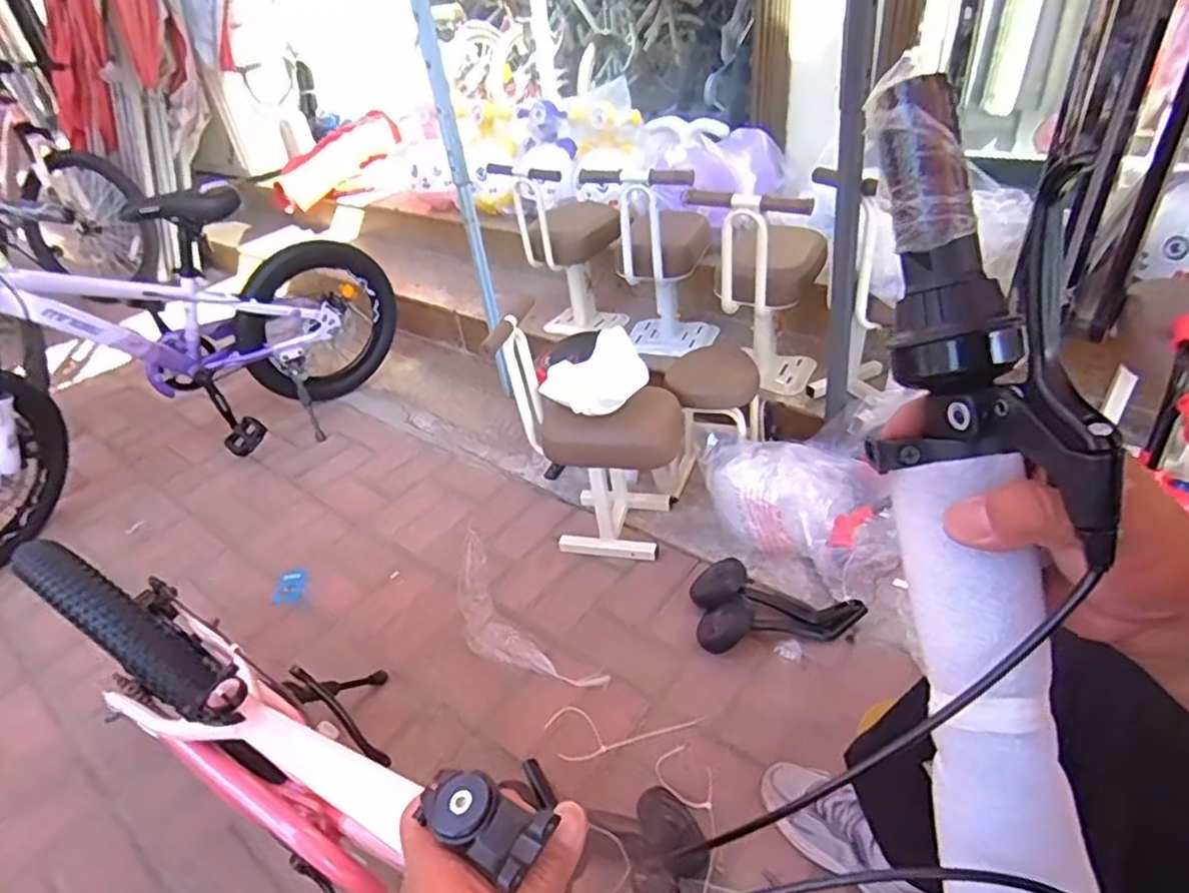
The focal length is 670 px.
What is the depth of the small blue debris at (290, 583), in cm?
138.3
